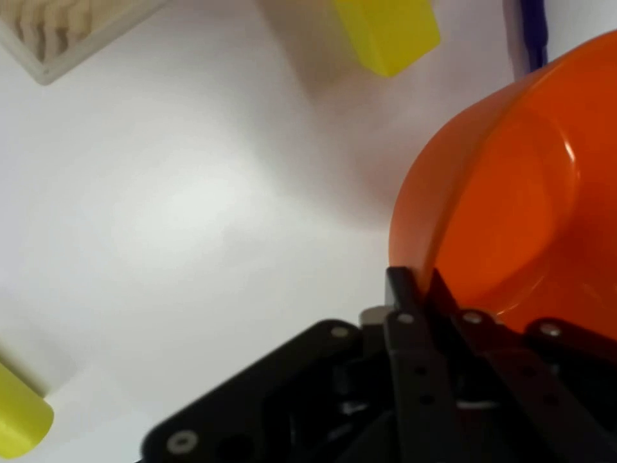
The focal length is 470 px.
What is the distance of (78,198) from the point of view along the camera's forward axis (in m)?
0.22

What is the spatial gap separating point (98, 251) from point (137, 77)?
0.285 feet

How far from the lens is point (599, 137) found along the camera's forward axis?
20.9 centimetres

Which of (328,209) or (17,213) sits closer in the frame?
(17,213)

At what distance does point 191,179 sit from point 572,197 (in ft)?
0.62

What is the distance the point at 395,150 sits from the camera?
0.26m

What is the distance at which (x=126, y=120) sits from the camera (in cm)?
20.5

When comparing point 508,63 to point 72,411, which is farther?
point 72,411

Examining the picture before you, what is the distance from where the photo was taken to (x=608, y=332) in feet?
0.71

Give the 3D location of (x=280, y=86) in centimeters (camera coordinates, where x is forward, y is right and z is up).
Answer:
(22.0, -1.3, 6.7)

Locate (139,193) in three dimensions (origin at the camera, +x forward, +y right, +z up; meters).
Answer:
(0.225, -0.079, 0.018)

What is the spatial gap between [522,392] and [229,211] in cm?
18.3

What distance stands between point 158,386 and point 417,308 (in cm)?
21.8

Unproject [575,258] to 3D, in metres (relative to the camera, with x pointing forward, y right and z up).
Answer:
(0.236, 0.137, -0.014)

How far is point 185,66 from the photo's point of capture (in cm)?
20.1

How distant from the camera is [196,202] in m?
0.24

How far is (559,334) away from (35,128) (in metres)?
0.20

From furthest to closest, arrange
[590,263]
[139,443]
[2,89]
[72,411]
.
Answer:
[139,443]
[72,411]
[590,263]
[2,89]

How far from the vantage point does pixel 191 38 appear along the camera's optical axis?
196 mm

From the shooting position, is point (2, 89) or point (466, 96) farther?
point (466, 96)

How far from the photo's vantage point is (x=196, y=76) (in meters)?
0.20

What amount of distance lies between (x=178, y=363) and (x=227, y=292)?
0.189 ft

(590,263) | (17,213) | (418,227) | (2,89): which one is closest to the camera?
(418,227)
